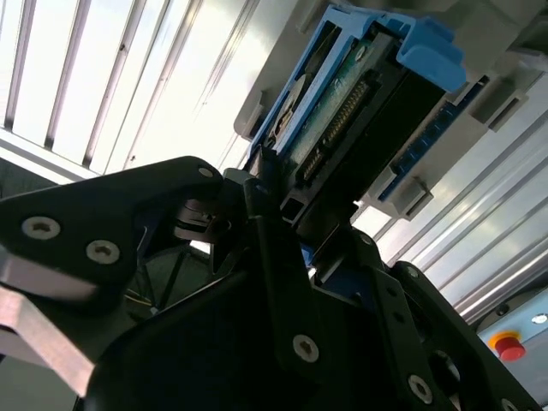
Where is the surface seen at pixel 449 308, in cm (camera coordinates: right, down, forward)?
(5.6, 3.3, 10.7)

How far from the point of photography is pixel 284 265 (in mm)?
83

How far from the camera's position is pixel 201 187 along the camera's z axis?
4.06 inches

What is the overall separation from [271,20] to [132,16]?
11.8 cm

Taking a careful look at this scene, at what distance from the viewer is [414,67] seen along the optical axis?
0.303ft

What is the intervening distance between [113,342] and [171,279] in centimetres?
139.4

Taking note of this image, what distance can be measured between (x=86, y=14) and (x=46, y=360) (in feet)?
1.03

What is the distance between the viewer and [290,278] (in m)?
0.08

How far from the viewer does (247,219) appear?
0.10m

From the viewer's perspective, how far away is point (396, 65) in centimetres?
9.8

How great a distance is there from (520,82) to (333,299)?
314 millimetres

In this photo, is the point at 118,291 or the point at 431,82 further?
the point at 431,82

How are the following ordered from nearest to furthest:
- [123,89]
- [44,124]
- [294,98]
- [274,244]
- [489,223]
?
[274,244]
[294,98]
[123,89]
[44,124]
[489,223]

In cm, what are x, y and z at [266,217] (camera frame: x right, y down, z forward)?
(-0.2, 0.4, 9.9)

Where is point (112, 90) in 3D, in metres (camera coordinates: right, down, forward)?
(-0.151, -0.108, 0.319)

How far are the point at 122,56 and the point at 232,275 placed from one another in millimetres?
293

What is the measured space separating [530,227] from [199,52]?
397 millimetres

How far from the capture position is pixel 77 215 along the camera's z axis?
73 mm

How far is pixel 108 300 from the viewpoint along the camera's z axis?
65 millimetres

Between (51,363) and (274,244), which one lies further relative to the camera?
(274,244)

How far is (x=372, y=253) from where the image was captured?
117 mm

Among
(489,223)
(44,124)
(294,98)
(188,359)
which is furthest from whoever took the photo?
(489,223)

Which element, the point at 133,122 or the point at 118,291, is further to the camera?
the point at 133,122
